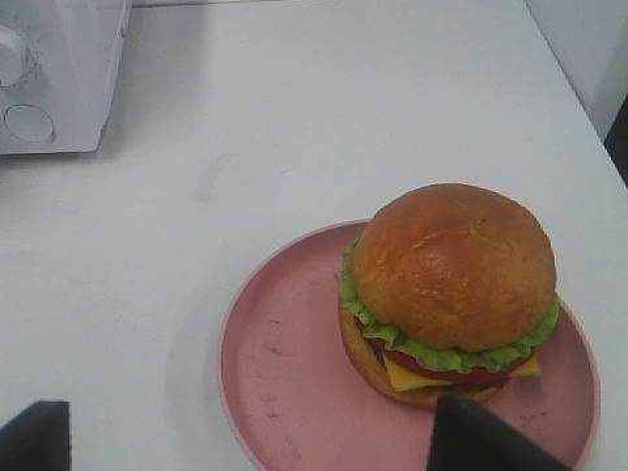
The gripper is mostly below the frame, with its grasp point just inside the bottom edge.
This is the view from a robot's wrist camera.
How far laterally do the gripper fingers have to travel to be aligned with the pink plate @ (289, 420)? 1.1 inches right
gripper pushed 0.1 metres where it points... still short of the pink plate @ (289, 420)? Yes
